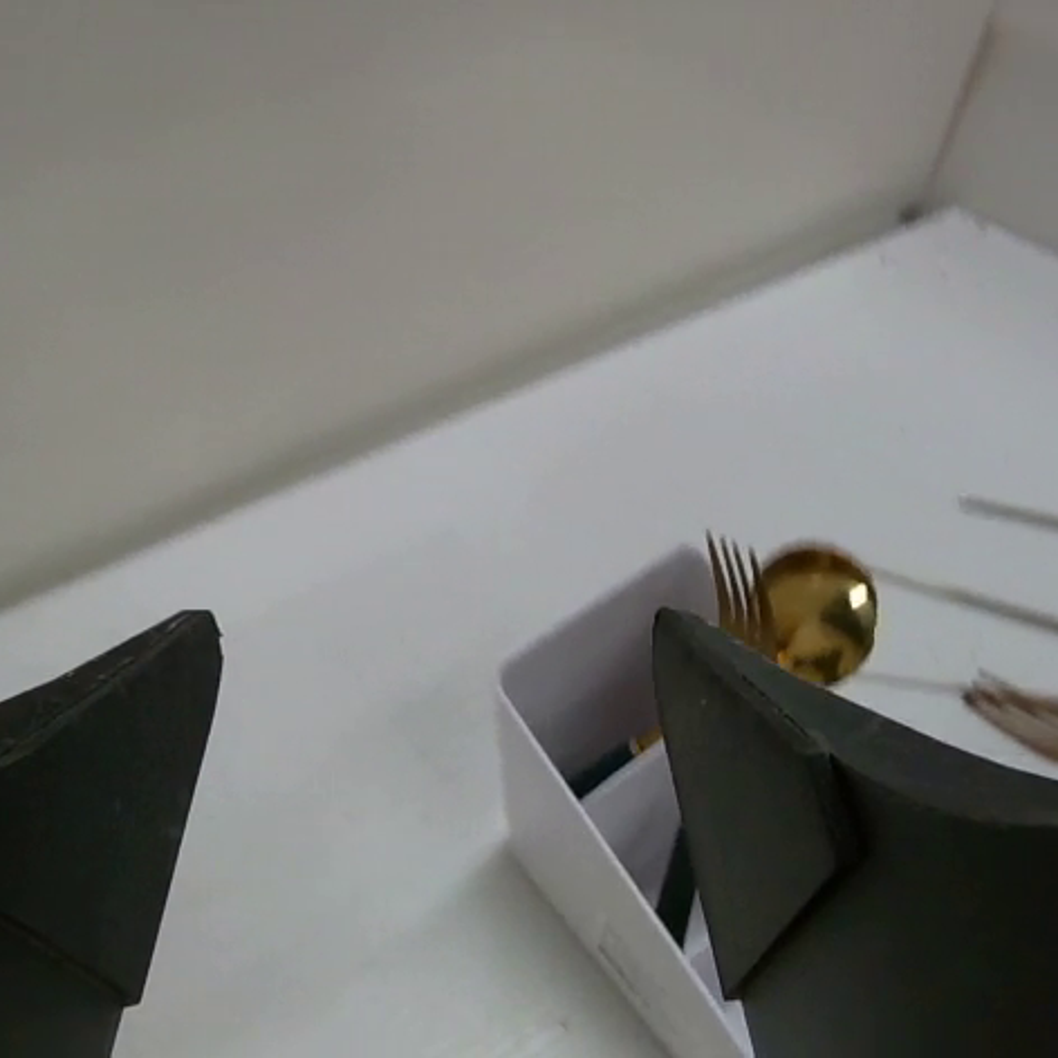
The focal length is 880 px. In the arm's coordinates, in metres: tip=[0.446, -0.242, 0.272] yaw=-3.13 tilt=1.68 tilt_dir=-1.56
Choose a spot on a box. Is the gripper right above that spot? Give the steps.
Box: pixel (574, 693)
Going straight down, the gripper lands at: (479, 1053)
Error right in the image ≈ 0.040 m
Error up in the image ≈ 0.094 m
Image right, in the arm's axes = (cos(yaw), sin(yaw)) = (cos(-3.13), sin(-3.13)) = (-1.000, -0.012)
Image up, in the arm's axes = (-sin(yaw), cos(yaw)) = (0.012, -1.000)
Move = error right × image right + error up × image up = 0.040 × (-1.000, -0.012) + 0.094 × (0.012, -1.000) = (-0.039, -0.094) m
Goal = tip + move = (0.446, -0.242) + (-0.039, -0.094) = (0.407, -0.336) m
Length of the move = √((-0.039)² + (-0.094)²) = 0.102 m
Lined up (within 0.02 m)? 0.102 ≥ 0.02, so no
